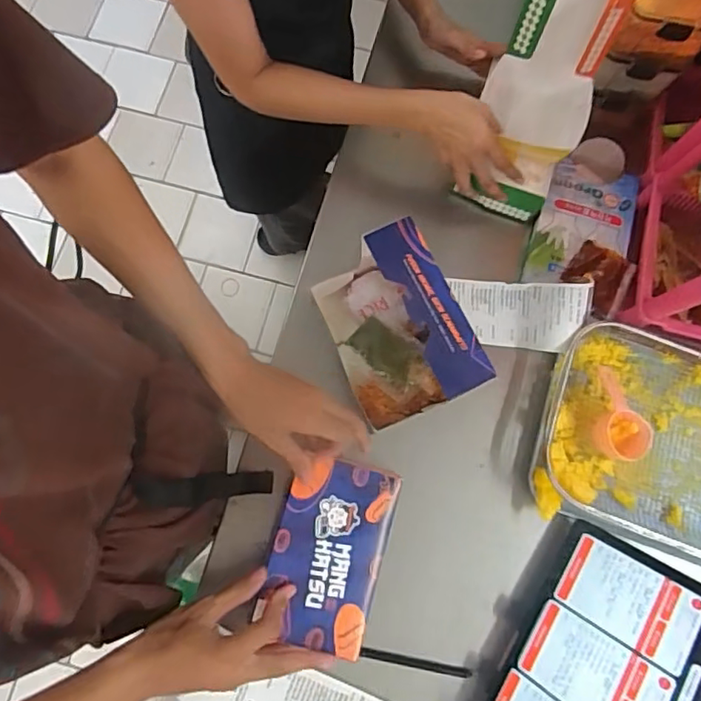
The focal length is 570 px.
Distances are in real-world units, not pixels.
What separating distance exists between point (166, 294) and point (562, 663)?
51.4 centimetres

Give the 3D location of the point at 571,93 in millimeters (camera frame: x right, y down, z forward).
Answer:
(259, -303, 647)

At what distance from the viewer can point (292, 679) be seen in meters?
0.599

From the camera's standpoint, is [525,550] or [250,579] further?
[525,550]

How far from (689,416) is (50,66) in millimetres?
712

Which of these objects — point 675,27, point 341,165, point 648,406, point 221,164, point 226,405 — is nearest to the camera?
point 226,405

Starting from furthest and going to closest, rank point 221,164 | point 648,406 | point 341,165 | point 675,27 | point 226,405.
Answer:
point 221,164 → point 341,165 → point 648,406 → point 675,27 → point 226,405

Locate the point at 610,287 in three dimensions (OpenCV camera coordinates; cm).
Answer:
(30.9, -7.7, 67.9)

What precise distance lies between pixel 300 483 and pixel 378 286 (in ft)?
0.770

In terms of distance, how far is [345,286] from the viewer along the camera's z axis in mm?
655

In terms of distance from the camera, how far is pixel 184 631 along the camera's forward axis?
1.669 feet

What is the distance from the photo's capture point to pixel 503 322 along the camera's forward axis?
2.249ft

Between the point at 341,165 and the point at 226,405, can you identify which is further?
the point at 341,165

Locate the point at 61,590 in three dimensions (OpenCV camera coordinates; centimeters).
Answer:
(-18.8, 15.4, 37.7)

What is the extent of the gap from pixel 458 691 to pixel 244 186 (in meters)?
0.797

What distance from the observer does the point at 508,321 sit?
68.5 cm

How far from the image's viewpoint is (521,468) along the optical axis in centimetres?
67.1

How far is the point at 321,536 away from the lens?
22.54 inches

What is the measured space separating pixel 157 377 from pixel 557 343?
43.0 centimetres

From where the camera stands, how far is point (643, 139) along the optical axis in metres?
0.738

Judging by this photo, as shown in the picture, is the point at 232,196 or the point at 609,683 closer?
the point at 609,683

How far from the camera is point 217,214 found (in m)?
1.538

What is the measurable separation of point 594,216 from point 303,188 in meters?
0.497
